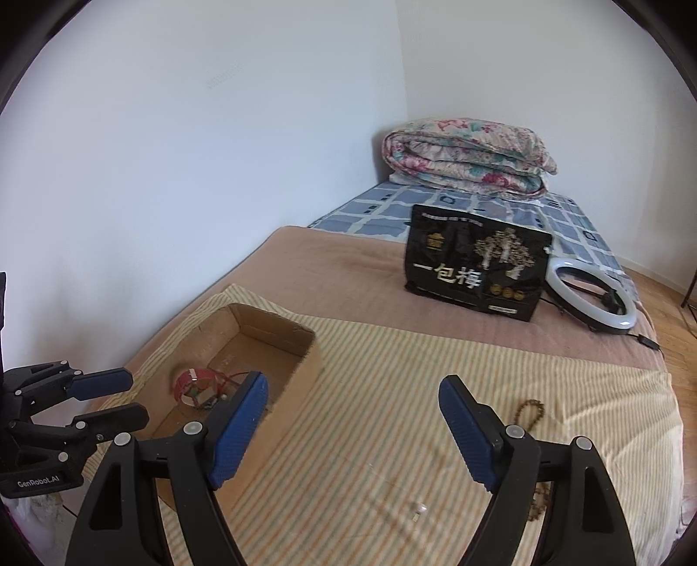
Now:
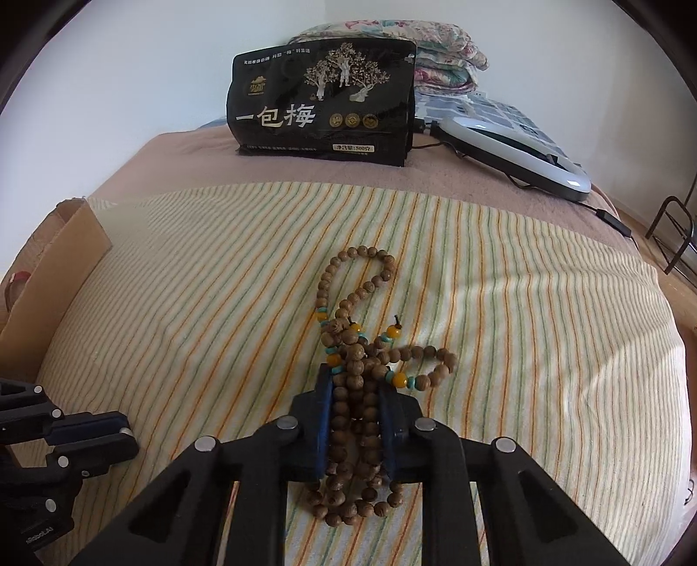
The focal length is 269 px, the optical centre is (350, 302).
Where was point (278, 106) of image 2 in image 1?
[453, 265]
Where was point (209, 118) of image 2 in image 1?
[325, 208]
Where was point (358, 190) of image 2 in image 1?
[516, 353]
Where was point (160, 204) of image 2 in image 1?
[361, 334]
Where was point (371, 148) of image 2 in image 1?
[514, 311]
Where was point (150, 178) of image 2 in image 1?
[316, 289]
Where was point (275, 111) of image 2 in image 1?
[450, 270]
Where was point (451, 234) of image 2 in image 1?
[563, 384]
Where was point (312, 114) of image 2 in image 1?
[479, 280]
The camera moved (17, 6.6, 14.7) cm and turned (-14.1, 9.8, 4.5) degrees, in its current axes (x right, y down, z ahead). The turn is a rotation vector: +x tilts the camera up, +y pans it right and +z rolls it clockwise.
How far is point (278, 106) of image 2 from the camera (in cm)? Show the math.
Same point in image 1: (453, 265)
Lens distortion: too large to triangulate
Estimated depth ≈ 24.7 cm
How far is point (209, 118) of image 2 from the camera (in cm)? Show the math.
Same point in image 1: (325, 208)
Lens distortion: too large to triangulate
Estimated depth ≈ 59.1 cm
